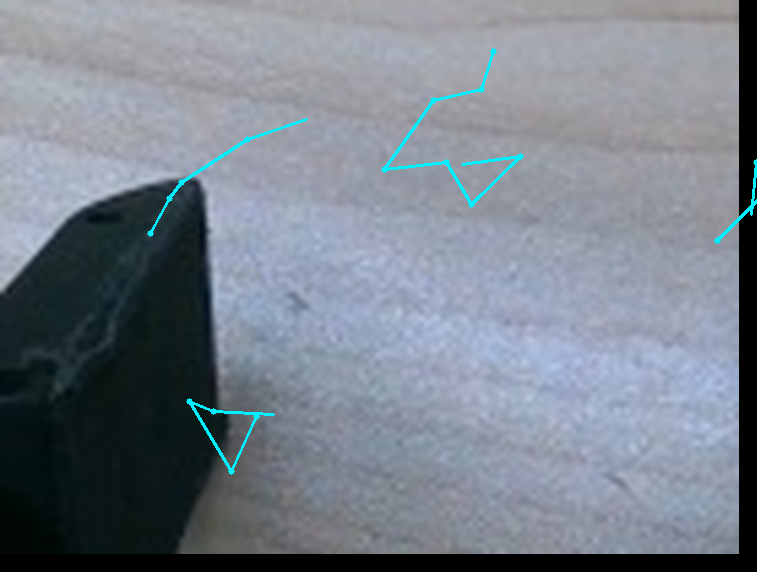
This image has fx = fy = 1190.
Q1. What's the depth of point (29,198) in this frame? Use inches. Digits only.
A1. 4.7

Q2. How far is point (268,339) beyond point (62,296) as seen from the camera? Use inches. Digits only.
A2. 1.4

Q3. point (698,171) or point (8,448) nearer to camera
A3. point (8,448)

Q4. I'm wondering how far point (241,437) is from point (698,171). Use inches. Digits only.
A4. 2.0

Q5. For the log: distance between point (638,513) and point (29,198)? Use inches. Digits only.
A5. 2.6

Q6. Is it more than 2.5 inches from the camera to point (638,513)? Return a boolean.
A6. True

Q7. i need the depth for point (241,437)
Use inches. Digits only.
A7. 4.2

